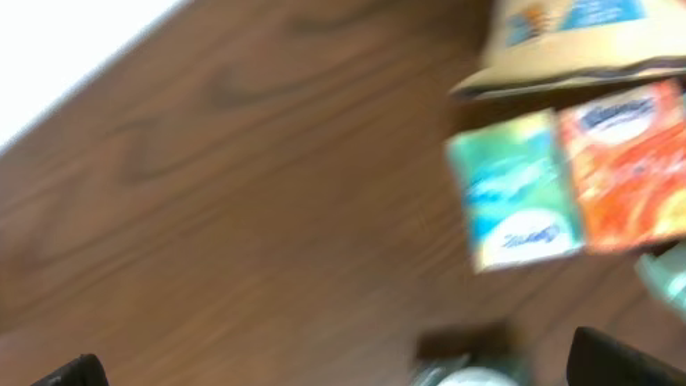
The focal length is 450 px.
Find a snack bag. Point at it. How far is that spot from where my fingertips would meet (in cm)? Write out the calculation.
Where the fingertips would meet: pixel (322, 380), depth ≈ 9.5 cm
Snack bag: pixel (628, 142), depth ≈ 21.7 cm
Forward = object depth - fingertip depth = 21.7 - 9.5 = 12.2 cm
Right of the fingertips ≈ 14.8 cm
Down from the fingertips ≈ -7.0 cm
Total distance = √(forward² + right² + down²) = √(12.2² + 14.8² + (-7.0)²) = 20.4 cm
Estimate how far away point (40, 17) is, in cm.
30.3
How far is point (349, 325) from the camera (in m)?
0.294
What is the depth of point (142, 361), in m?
0.348
